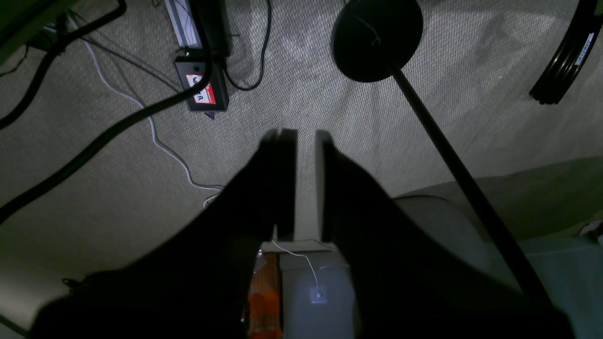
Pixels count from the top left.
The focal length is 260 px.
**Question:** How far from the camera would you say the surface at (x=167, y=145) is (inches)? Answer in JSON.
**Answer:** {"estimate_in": 33}

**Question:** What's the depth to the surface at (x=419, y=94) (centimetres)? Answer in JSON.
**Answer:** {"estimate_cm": 75}

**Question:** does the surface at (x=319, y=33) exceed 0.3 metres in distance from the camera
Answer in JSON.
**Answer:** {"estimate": true}

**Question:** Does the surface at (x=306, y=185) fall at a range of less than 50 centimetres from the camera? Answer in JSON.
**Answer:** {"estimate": false}

